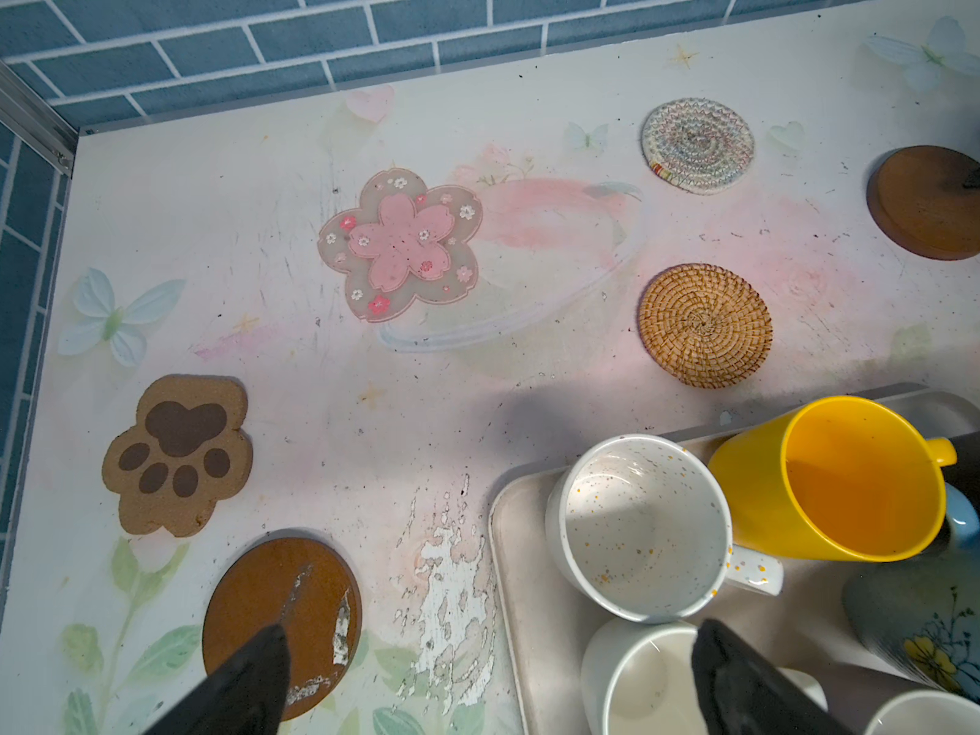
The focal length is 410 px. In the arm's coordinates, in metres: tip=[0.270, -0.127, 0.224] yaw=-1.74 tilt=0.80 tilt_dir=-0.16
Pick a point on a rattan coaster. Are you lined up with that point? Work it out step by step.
Rattan coaster: at (706, 330)
Going straight down, the gripper lands at: (494, 565)
Gap right in the image ≈ 0.178 m
Gap up in the image ≈ 0.170 m
Image right, in the arm's axes = (cos(yaw), sin(yaw)) = (cos(-1.74), sin(-1.74)) = (-0.168, -0.986)
Image up, in the arm's axes = (-sin(yaw), cos(yaw)) = (0.986, -0.168)
Move = gap right × image right + gap up × image up = 0.178 × (-0.168, -0.986) + 0.170 × (0.986, -0.168) = (0.138, -0.204) m
Target = tip + move = (0.270, -0.127) + (0.138, -0.204) = (0.408, -0.331) m
Length of the move = √(0.138² + (-0.204)²) = 0.246 m
Lined up (within 0.02 m)? 0.246 ≥ 0.02, so no
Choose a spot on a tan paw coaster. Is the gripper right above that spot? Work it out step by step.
Tan paw coaster: at (179, 460)
Going straight down, the gripper lands at: (494, 565)
Gap right in the image ≈ -0.251 m
Gap up in the image ≈ 0.072 m
Image right, in the arm's axes = (cos(yaw), sin(yaw)) = (cos(-1.74), sin(-1.74)) = (-0.168, -0.986)
Image up, in the arm's axes = (-sin(yaw), cos(yaw)) = (0.986, -0.168)
Move = gap right × image right + gap up × image up = -0.251 × (-0.168, -0.986) + 0.072 × (0.986, -0.168) = (0.113, 0.235) m
Target = tip + move = (0.270, -0.127) + (0.113, 0.235) = (0.383, 0.108) m
Length of the move = √(0.113² + 0.235²) = 0.261 m
Lined up (within 0.02 m)? 0.261 ≥ 0.02, so no
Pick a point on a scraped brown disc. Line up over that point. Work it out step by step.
Scraped brown disc: at (290, 583)
Going straight down, the gripper lands at: (494, 565)
Gap right in the image ≈ -0.145 m
Gap up in the image ≈ -0.011 m
Image right, in the arm's axes = (cos(yaw), sin(yaw)) = (cos(-1.74), sin(-1.74)) = (-0.168, -0.986)
Image up, in the arm's axes = (-sin(yaw), cos(yaw)) = (0.986, -0.168)
Move = gap right × image right + gap up × image up = -0.145 × (-0.168, -0.986) + (-0.011) × (0.986, -0.168) = (0.014, 0.145) m
Target = tip + move = (0.270, -0.127) + (0.014, 0.145) = (0.284, 0.018) m
Length of the move = √(0.014² + 0.145²) = 0.146 m
Lined up before the move (within 0.02 m)? 0.146 ≥ 0.02, so no
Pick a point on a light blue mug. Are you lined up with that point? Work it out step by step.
Light blue mug: at (976, 616)
Going straight down, the gripper lands at: (494, 565)
Gap right in the image ≈ 0.224 m
Gap up in the image ≈ -0.015 m
Image right, in the arm's axes = (cos(yaw), sin(yaw)) = (cos(-1.74), sin(-1.74)) = (-0.168, -0.986)
Image up, in the arm's axes = (-sin(yaw), cos(yaw)) = (0.986, -0.168)
Move = gap right × image right + gap up × image up = 0.224 × (-0.168, -0.986) + (-0.015) × (0.986, -0.168) = (-0.052, -0.218) m
Target = tip + move = (0.270, -0.127) + (-0.052, -0.218) = (0.218, -0.345) m
Length of the move = √((-0.052)² + (-0.218)²) = 0.224 m
Lined up (within 0.02 m)? 0.224 ≥ 0.02, so no
